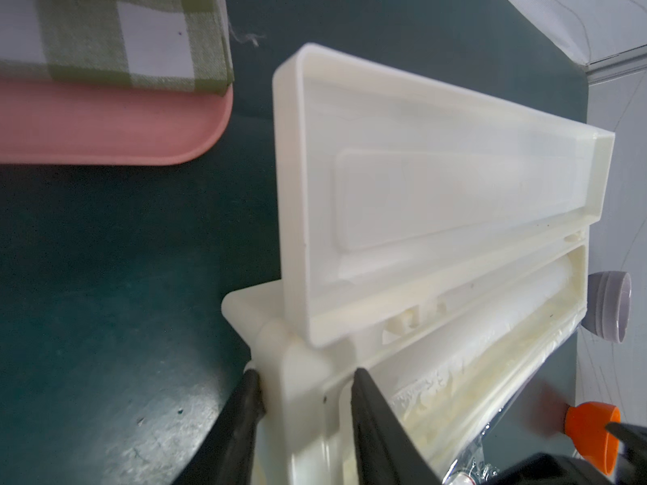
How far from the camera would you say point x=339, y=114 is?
approx. 8.7 centimeters
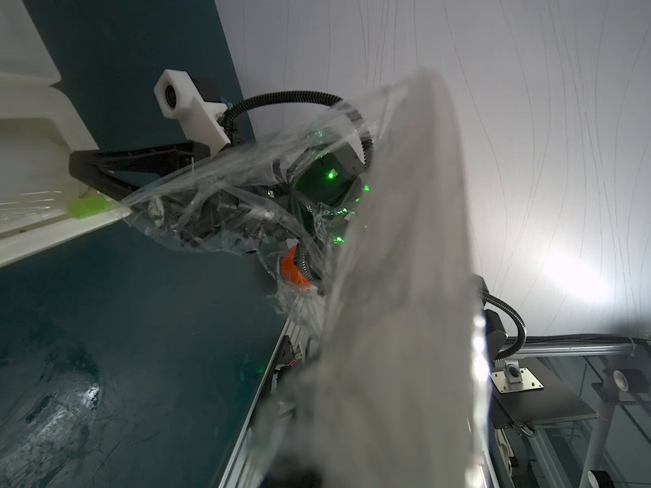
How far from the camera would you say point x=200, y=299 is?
approx. 40.2 centimeters
